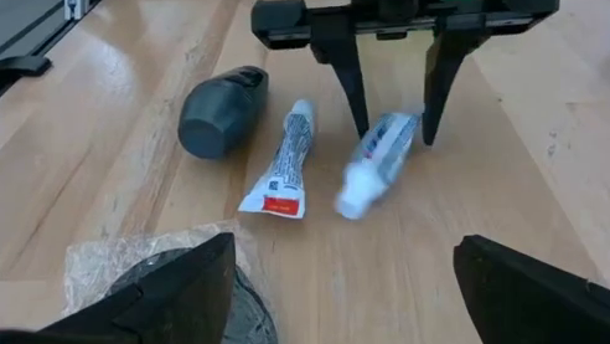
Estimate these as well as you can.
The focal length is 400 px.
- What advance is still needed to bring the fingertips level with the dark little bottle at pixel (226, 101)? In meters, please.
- 0.158 meters
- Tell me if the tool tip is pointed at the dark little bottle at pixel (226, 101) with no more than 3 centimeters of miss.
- no
